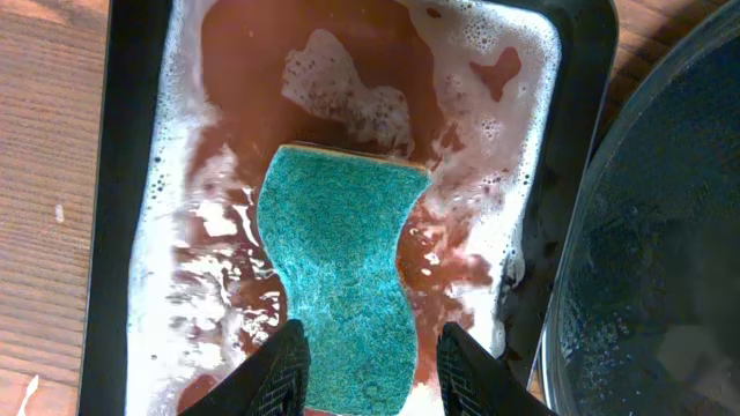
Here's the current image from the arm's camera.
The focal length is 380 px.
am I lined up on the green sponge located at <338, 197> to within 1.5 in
yep
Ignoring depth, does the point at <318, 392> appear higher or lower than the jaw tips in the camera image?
lower
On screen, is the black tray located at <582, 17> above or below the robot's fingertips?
above
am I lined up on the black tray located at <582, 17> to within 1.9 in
nope
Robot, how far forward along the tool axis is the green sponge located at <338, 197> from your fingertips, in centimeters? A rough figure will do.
about 7 cm
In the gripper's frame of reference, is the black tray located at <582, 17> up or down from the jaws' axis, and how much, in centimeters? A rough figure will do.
up 8 cm
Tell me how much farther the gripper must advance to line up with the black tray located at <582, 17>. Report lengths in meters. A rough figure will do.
about 0.10 m
